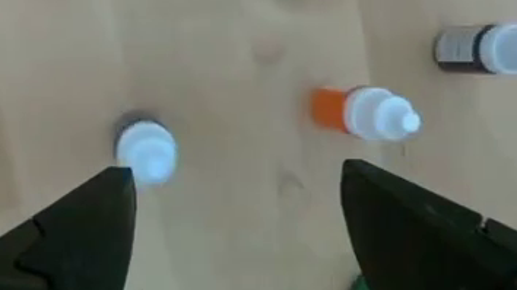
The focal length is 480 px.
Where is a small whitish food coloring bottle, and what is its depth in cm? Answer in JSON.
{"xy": [500, 48], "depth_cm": 16.6}
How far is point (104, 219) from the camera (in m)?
0.077
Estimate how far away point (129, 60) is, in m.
0.175
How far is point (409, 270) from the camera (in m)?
0.079
